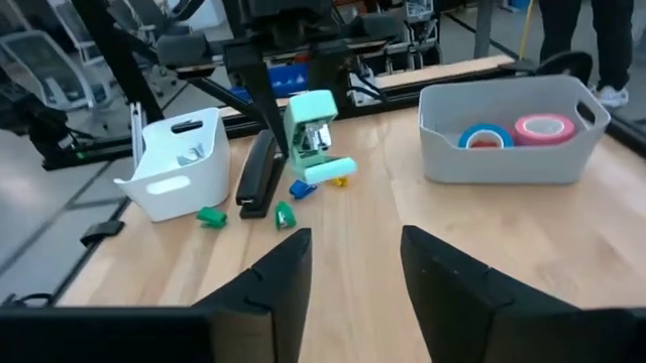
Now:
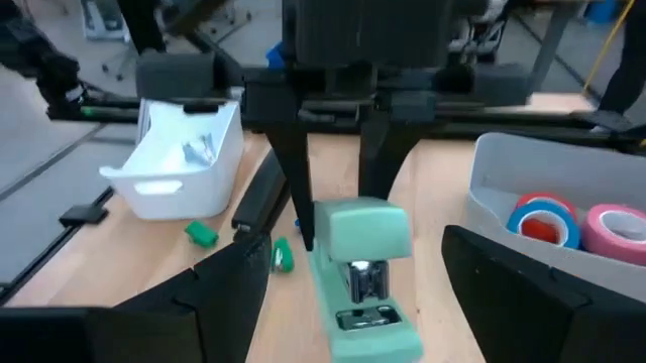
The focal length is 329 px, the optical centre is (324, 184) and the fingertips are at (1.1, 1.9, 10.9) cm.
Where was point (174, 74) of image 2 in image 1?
[181, 44]
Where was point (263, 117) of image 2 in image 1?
[240, 63]
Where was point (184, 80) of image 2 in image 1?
[188, 47]
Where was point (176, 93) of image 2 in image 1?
[184, 57]
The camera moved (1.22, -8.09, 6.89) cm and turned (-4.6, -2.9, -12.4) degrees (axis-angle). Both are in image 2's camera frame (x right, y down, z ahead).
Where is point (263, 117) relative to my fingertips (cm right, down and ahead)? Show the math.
In image 1: (240, 63)
Lens distortion: small
Without the rotation = (240, 63) rotated by (4.6, 2.9, 12.4) degrees = (286, 20)
Shift in y = 20 - 117 = -97 px
Pixels from centre = 20 - 184 = -164 px
Depth = (focal length · move down - pixels from centre · move ahead) / shift = (329 · (-8.09) - (-164) · 6.89) / (-97) = (-2661.61 - (-1129.96)) / (-97) = -1531.65 / (-97) = 15.8 cm
Right of the camera = (x - centre x) · depth / focal length = (263 - 324) · 15.8 / 329 = -2.9 cm
Down from the camera = (y - centre y) · depth / focal length = (117 - 184) · 15.8 / 329 = -3.2 cm
Offset = (right, down, depth) - fingertips = (-2.9, -3.2, 15.8) - (1.1, 1.9, 10.9) = (-4.0, -5.1, 4.9) cm
Would the fingertips close on that exact spot? no
